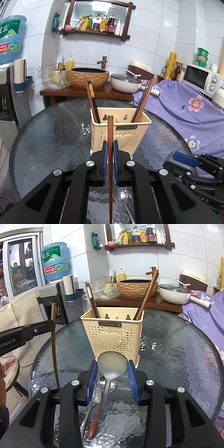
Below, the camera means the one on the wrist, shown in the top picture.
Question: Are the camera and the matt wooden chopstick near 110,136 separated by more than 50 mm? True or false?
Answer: True

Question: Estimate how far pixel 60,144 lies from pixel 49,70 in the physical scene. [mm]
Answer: Roughly 721 mm

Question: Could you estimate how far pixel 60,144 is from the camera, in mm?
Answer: Roughly 328 mm

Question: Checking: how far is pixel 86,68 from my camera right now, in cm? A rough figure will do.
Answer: Roughly 105 cm

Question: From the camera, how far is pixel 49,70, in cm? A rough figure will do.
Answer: Roughly 74 cm

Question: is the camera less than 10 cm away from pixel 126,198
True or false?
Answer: False

